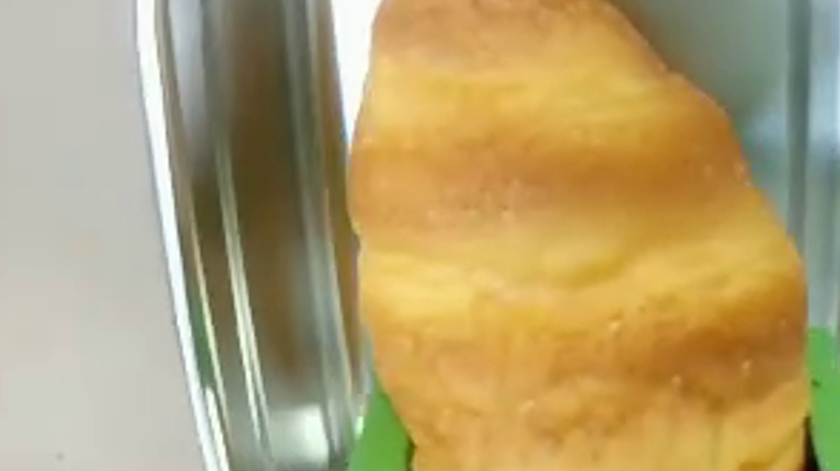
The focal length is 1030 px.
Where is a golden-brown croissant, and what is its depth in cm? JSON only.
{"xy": [584, 326], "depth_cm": 10.9}
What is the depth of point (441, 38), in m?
0.12
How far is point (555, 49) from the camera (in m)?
0.12
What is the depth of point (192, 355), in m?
0.15
